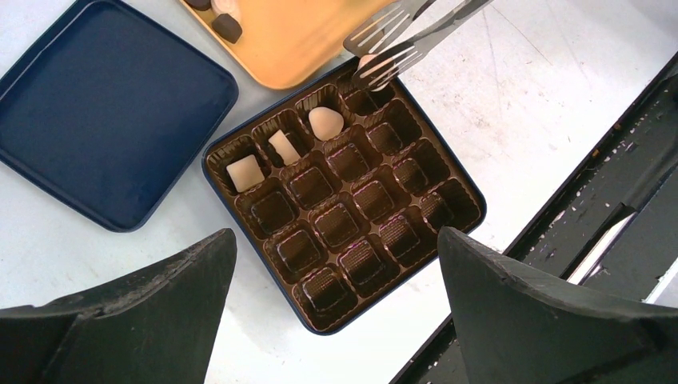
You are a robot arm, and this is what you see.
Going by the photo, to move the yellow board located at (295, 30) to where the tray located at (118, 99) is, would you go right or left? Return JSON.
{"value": "left"}
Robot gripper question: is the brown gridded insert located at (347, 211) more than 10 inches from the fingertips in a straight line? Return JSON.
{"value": false}
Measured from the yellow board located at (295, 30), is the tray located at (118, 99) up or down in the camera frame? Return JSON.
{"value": "down"}
